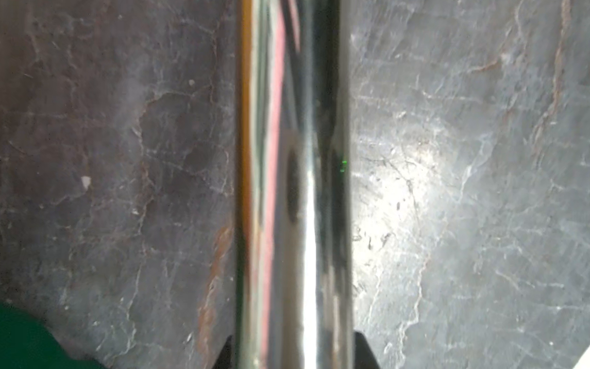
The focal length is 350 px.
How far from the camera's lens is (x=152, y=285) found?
141 mm

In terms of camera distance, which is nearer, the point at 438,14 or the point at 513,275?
the point at 438,14

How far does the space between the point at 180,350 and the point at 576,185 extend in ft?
0.58

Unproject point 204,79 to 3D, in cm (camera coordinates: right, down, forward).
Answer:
(-3.4, -3.7, 12.7)

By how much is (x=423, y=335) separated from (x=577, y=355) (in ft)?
0.24

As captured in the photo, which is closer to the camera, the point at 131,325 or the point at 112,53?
the point at 112,53

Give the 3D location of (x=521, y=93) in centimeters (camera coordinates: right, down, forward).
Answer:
(8.9, -3.4, 13.5)

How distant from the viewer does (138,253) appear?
13.8 cm

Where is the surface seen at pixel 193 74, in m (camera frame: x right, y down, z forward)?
(-0.038, -0.038, 0.126)

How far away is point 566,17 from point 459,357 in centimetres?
13.7

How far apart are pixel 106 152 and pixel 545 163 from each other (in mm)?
174

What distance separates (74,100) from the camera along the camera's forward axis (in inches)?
4.94

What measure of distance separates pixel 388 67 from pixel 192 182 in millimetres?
86

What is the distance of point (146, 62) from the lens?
4.89 inches

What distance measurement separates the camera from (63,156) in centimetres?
12.9

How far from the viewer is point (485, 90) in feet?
0.44

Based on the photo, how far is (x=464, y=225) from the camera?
0.14 metres

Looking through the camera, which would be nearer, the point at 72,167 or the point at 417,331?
the point at 72,167

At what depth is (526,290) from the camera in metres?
0.15

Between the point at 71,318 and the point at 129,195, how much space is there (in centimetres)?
5.4

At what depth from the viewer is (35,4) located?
11.8cm
